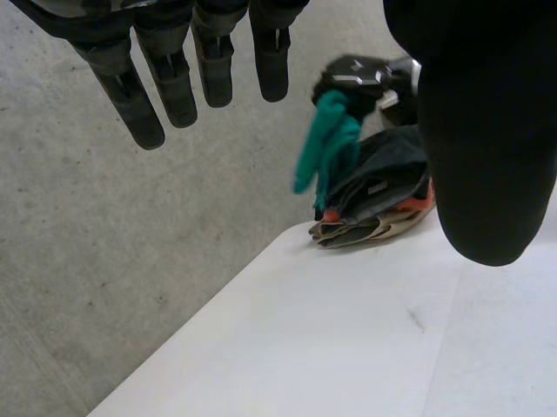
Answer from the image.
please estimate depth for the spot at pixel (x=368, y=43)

69.9 inches

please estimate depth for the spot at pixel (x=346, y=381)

14.1 inches

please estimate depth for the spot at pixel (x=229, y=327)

23.8 inches

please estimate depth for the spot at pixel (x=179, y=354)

23.9 inches

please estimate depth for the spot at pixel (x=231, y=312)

26.3 inches

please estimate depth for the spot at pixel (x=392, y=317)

16.4 inches

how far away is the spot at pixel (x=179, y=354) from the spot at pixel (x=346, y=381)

14.1 inches

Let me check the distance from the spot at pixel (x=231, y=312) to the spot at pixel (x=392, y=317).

13.7 inches

